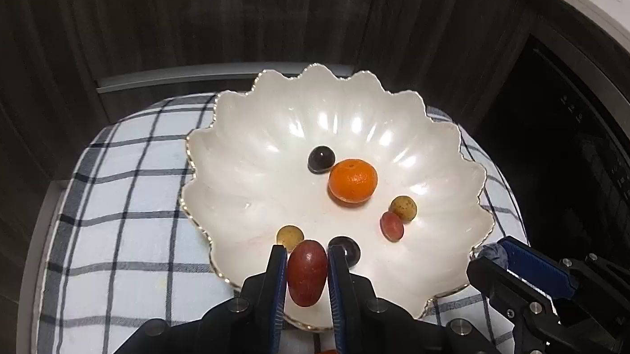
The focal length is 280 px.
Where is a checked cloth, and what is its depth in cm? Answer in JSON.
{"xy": [126, 260], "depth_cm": 21.1}
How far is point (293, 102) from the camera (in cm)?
30.8
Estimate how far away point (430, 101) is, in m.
0.64
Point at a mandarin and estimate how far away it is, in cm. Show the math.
Pixel: (353, 177)
Opposite edges: (328, 181), (377, 181)
Size in the image = 377 − 328 = 49 px
Real size ≈ 4.7 cm
Distance from the camera = focal length × real size ÷ size in the image = 280 × 4.7 ÷ 49 = 26.9 cm
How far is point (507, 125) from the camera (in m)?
0.56
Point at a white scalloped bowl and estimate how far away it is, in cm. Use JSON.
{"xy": [251, 185], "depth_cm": 27.1}
